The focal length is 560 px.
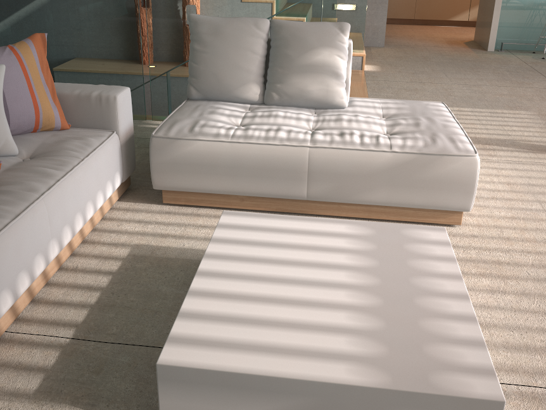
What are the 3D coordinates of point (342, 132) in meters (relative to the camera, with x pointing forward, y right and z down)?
(2.78, 0.35, -0.36)

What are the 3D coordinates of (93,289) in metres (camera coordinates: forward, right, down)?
(2.26, -0.71, 0.33)

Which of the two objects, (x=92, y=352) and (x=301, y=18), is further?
(x=301, y=18)

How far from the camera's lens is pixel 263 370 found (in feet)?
5.03

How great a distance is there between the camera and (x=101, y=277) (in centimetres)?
233

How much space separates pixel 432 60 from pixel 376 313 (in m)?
5.23

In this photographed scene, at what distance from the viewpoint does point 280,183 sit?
8.97 ft

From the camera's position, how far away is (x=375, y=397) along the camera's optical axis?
59.3 inches

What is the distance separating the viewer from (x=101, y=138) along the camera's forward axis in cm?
265

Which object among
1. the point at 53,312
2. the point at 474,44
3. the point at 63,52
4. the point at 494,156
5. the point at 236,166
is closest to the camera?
the point at 53,312

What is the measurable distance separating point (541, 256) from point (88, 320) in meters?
1.94

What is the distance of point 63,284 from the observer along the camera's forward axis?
7.49 ft

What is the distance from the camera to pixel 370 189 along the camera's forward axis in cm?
269

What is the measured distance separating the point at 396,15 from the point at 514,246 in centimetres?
698

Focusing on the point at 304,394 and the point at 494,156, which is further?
the point at 494,156

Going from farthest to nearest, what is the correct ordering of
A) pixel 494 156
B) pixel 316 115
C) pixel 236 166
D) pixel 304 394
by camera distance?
1. pixel 494 156
2. pixel 316 115
3. pixel 236 166
4. pixel 304 394

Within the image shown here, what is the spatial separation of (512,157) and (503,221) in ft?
3.18

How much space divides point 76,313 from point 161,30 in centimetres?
238

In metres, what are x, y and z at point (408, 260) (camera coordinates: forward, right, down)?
(2.03, 0.48, 0.19)

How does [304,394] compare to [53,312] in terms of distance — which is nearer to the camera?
[304,394]

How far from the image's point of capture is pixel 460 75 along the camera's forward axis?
569cm

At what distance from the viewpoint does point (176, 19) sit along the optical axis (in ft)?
12.5

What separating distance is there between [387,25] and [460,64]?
2.95m
